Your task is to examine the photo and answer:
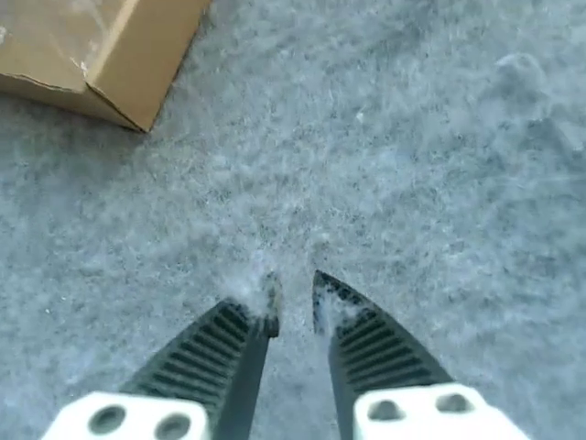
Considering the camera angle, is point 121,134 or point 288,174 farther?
point 121,134

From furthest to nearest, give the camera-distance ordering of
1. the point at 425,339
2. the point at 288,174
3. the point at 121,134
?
1. the point at 121,134
2. the point at 288,174
3. the point at 425,339

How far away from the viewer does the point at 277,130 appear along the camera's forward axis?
0.17 m

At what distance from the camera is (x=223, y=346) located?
0.10 metres

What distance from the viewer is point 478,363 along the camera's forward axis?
0.441ft

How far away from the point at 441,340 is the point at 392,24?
0.12m

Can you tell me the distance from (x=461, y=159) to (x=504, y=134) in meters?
0.02

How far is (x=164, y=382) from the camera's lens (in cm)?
8.7

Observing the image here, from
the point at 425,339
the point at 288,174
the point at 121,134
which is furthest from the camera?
the point at 121,134

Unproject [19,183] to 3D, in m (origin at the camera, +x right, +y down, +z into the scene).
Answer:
(-0.125, -0.016, 0.191)

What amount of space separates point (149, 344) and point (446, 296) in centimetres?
11.1

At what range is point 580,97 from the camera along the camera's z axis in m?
0.15

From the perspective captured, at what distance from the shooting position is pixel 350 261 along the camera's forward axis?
5.92 inches

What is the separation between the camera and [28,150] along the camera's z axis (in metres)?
0.19

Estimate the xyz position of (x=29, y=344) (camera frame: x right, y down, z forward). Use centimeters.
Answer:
(-10.8, 5.1, 17.0)

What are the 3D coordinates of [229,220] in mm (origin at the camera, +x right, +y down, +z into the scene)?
(-25, 1, 164)

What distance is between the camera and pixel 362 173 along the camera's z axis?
157 millimetres

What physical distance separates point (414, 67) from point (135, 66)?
108 millimetres

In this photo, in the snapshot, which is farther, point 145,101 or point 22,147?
point 22,147

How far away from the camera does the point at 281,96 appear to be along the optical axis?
0.564 ft

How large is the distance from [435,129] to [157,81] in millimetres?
115

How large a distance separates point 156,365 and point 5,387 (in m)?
0.12

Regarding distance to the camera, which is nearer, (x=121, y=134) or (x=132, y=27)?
(x=132, y=27)
